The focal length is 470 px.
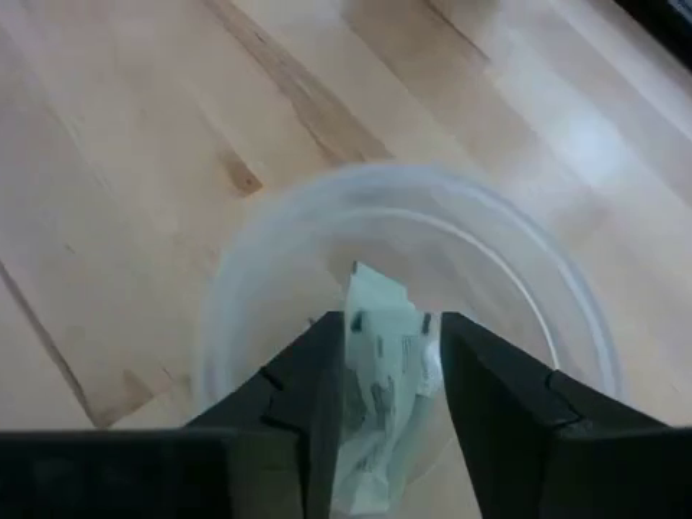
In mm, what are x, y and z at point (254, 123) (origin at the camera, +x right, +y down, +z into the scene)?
(-37, -55, 192)

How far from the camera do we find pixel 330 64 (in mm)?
215

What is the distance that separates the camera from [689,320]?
0.655 feet

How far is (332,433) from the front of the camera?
0.08 m

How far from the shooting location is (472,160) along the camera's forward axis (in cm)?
21.0

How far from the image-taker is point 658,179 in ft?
0.77

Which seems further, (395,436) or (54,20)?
(54,20)

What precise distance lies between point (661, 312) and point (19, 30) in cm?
28.7

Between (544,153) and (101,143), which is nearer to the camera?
(101,143)

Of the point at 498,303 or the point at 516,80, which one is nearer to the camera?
the point at 498,303

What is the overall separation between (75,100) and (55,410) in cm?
11.3

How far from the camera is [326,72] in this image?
21.2 cm

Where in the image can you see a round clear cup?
(247, 274)

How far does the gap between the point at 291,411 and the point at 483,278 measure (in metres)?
0.14

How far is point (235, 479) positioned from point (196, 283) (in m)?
0.13

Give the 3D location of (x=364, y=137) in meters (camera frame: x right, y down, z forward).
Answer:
(0.008, -0.052, 0.202)

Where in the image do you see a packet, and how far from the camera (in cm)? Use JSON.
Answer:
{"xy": [381, 343], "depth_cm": 12.0}

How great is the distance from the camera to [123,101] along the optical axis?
0.597ft

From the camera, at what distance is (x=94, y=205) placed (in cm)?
16.2
